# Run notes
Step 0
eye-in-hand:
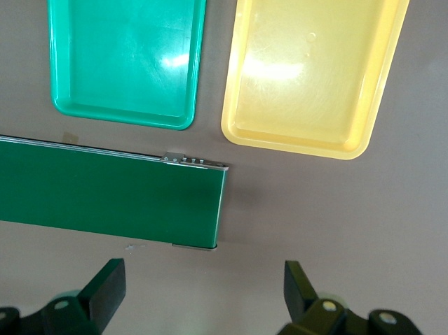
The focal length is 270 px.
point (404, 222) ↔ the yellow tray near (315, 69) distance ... 14.1 in
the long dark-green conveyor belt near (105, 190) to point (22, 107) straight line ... 9.1 in
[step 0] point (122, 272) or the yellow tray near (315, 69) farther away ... the yellow tray near (315, 69)
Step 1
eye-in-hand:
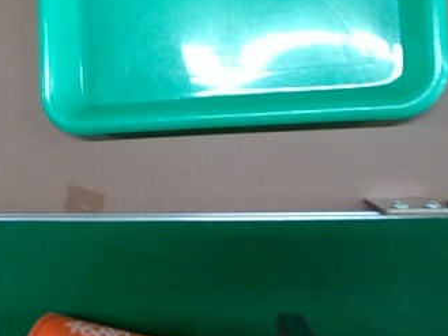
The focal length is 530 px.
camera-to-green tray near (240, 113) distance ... 12.8 in
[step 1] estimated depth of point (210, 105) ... 13.3 in
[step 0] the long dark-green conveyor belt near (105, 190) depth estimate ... 18.4 in
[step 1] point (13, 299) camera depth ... 11.9 in
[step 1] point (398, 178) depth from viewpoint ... 13.1 in
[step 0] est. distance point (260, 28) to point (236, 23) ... 1.9 in
